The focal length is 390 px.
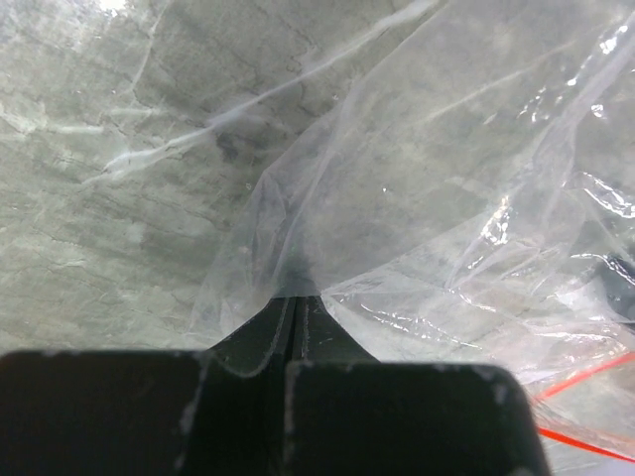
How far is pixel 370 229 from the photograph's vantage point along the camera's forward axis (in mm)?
142

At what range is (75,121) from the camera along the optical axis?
3.71 inches

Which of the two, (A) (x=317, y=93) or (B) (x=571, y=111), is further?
(B) (x=571, y=111)

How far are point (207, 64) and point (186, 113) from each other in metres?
0.01

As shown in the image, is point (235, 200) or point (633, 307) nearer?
point (235, 200)

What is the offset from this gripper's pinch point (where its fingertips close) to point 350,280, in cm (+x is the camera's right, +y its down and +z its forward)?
(2.0, -0.2, 0.9)

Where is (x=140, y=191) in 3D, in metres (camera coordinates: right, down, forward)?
(-0.050, -0.014, 0.111)

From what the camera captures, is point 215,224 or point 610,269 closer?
point 215,224

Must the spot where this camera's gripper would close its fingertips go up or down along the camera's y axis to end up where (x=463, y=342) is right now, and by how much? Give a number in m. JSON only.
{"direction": "down", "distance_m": 0.038}

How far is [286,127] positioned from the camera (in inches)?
4.22

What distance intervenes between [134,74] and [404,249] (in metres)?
0.11

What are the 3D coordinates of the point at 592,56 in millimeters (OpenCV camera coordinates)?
(81, -54, 112)

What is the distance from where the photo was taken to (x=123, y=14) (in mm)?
82

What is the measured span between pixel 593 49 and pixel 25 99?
15.0 cm

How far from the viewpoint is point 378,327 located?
0.607 feet

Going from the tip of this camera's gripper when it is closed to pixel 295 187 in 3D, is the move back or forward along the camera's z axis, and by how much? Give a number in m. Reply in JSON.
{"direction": "back", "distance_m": 0.027}

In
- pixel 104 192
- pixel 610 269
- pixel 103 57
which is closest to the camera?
pixel 103 57

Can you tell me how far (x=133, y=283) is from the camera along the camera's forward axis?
5.30 inches

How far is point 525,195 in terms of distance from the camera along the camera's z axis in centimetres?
14.6

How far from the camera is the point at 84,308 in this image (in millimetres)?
138

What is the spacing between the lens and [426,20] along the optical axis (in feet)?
0.31

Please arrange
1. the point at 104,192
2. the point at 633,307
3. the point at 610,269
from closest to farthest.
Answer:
the point at 104,192 → the point at 610,269 → the point at 633,307

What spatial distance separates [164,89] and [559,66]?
0.11 meters

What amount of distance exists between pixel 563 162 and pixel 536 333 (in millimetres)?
123

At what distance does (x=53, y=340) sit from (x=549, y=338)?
0.26m

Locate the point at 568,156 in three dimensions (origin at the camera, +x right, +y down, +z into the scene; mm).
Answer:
(90, -30, 138)

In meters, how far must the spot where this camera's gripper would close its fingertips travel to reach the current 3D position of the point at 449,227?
0.06
